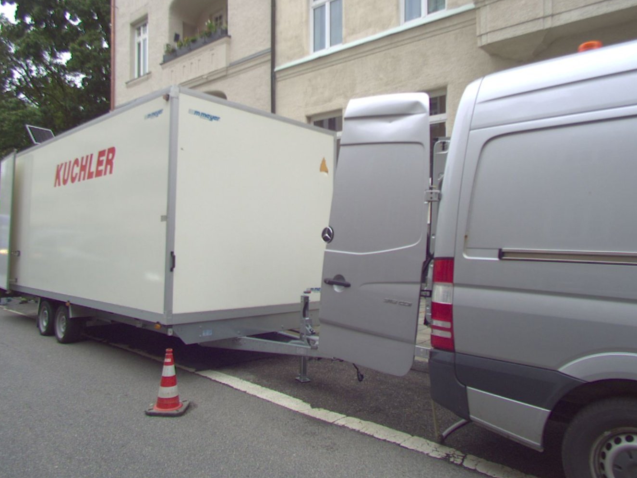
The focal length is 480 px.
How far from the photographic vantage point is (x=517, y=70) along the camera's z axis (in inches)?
117

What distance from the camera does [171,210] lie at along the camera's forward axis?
15.0 feet

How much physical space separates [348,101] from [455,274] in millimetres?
1541

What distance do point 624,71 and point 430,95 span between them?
42.9 inches

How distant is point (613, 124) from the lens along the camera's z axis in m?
2.61

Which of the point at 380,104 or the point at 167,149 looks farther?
the point at 167,149

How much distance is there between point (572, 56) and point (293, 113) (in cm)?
339

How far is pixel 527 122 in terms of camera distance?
113 inches

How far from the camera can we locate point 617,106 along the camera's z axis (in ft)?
8.51

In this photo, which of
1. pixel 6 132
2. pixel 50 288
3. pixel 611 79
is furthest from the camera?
pixel 6 132

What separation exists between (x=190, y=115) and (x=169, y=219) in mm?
1058

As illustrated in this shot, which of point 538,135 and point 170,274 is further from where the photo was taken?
point 170,274

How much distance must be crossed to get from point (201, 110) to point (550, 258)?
3492 mm

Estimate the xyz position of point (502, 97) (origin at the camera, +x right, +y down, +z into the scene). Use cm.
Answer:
(115, -86, 303)

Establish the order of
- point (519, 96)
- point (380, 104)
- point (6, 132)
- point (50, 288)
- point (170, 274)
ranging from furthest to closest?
point (6, 132) → point (50, 288) → point (170, 274) → point (380, 104) → point (519, 96)

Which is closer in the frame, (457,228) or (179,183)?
(457,228)

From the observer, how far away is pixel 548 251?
2.73m

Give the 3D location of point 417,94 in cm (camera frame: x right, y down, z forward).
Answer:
(70, -99, 339)

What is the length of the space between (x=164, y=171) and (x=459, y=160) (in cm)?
285

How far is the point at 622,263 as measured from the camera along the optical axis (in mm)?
2483

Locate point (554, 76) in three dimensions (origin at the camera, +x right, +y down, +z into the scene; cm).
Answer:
(138, -93, 285)

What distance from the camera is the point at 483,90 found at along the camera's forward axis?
122 inches

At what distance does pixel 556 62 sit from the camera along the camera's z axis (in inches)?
111
